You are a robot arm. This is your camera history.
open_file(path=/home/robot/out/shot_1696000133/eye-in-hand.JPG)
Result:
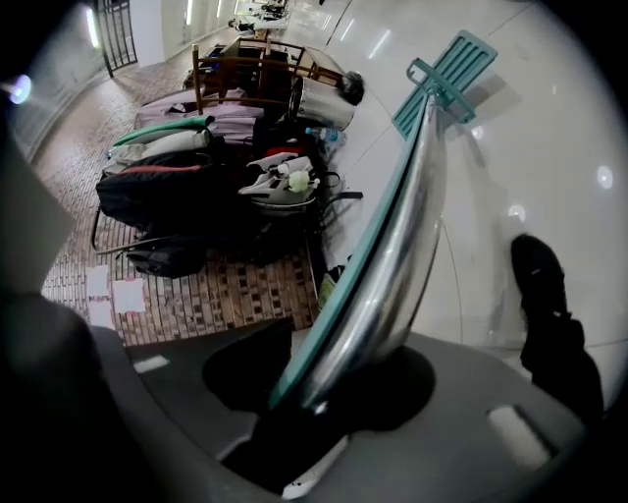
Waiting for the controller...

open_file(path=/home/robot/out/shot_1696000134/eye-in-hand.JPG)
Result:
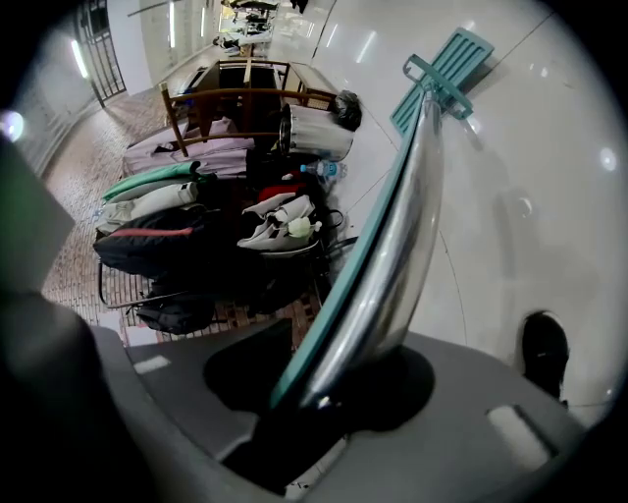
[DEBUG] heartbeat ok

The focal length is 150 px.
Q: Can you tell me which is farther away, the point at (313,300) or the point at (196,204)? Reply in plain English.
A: In this photo, of the point at (313,300) and the point at (196,204), the more distant one is the point at (313,300).
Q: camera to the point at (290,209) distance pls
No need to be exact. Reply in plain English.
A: The camera depth at the point at (290,209) is 598 millimetres.
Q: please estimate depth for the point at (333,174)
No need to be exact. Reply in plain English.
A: The point at (333,174) lies at roughly 615 millimetres from the camera.
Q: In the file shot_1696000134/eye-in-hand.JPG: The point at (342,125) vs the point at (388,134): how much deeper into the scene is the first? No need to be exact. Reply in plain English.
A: The point at (342,125) is farther from the camera than the point at (388,134) by 116 millimetres.
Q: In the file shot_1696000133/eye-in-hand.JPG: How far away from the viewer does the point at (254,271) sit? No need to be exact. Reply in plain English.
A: The point at (254,271) sits 844 millimetres from the camera.
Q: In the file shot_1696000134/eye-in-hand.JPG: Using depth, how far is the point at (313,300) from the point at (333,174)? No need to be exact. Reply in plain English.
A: The Euclidean distance from the point at (313,300) to the point at (333,174) measures 744 millimetres.
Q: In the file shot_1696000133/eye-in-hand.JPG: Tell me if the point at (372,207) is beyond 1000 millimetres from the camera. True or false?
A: False.
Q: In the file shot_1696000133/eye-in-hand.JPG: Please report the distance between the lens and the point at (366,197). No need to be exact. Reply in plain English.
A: The point at (366,197) appears at a camera distance of 601 millimetres.
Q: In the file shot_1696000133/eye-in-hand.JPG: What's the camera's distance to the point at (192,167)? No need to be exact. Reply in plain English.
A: The distance between the lens and the point at (192,167) is 409 millimetres.
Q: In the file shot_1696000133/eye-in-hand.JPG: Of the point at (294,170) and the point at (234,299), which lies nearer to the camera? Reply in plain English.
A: Of the point at (234,299) and the point at (294,170), the one nearer the lens is the point at (294,170).
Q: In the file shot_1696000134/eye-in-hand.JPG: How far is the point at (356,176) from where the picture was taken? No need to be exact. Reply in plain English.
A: Looking through the camera, the point at (356,176) is about 579 millimetres away.
